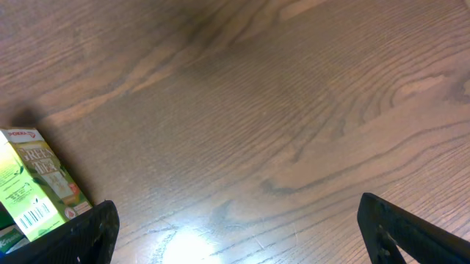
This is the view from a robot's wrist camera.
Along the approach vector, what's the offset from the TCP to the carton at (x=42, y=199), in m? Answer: 0.113 m along the approach axis.
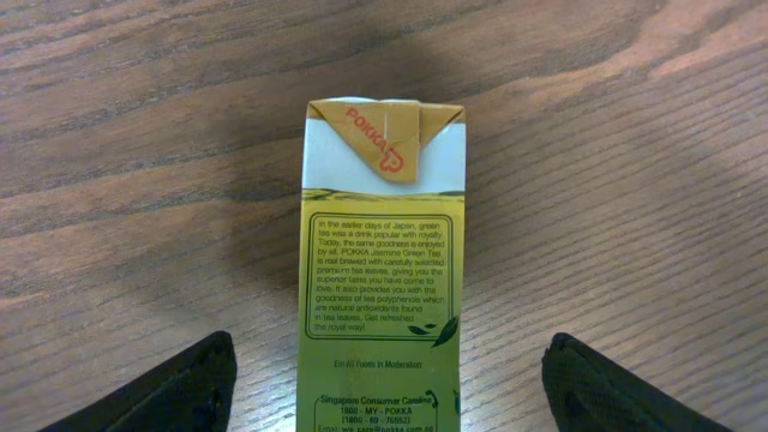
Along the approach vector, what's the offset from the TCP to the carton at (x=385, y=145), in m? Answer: 0.017 m along the approach axis.
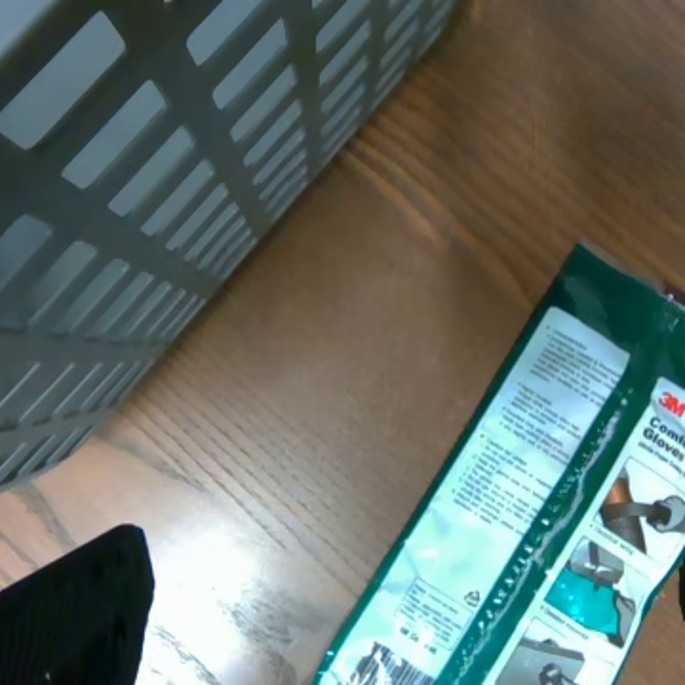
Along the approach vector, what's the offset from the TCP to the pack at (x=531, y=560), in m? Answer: 0.167 m along the approach axis.
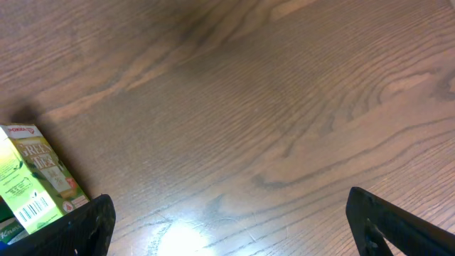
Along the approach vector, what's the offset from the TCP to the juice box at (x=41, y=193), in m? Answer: 0.113 m along the approach axis.
